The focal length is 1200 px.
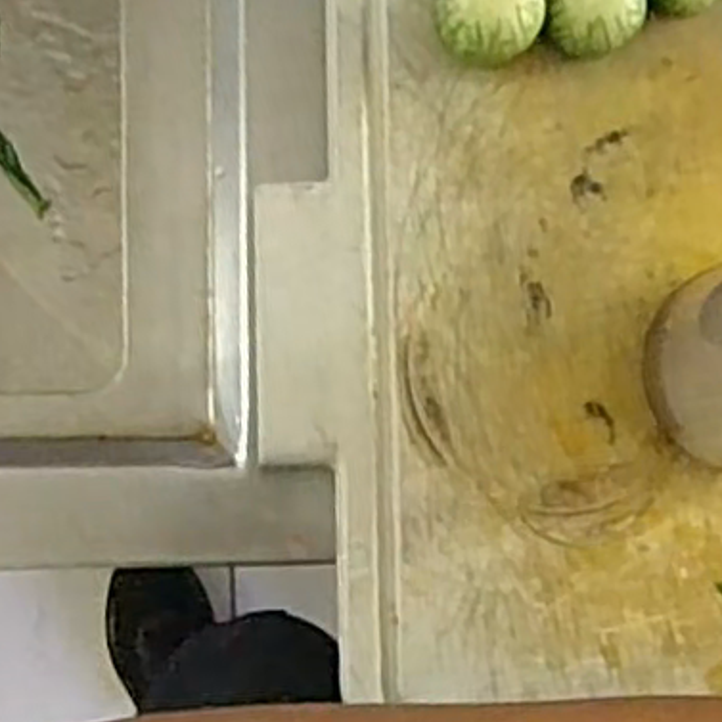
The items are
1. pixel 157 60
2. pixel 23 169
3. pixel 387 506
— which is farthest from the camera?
pixel 23 169

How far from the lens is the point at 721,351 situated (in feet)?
1.266

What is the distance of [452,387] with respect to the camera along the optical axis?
45.3cm

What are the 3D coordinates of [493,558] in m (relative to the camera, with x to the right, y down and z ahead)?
(0.049, 0.074, 0.445)

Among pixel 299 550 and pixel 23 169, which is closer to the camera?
pixel 299 550

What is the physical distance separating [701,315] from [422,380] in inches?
4.15

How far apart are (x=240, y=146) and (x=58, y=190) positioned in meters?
0.326

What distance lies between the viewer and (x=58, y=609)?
4.083ft

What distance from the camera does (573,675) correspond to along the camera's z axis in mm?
440

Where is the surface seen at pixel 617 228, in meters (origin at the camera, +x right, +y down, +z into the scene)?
(0.099, -0.051, 0.465)

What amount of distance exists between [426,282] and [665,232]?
9.6 cm

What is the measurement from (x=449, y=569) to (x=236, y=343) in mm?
123

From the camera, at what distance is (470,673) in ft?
1.432

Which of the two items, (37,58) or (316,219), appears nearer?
(316,219)

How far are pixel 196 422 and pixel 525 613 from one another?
15.0 cm

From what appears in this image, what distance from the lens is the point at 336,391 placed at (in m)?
0.449

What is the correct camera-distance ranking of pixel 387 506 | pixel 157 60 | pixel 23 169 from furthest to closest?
pixel 23 169 > pixel 157 60 > pixel 387 506

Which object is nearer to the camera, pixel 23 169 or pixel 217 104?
pixel 217 104

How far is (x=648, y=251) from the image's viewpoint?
0.465m

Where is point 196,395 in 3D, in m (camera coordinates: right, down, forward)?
(-0.066, 0.014, 0.482)

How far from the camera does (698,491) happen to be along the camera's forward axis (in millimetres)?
456

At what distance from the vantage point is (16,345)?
76.7cm

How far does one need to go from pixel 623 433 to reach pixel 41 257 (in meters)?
0.446
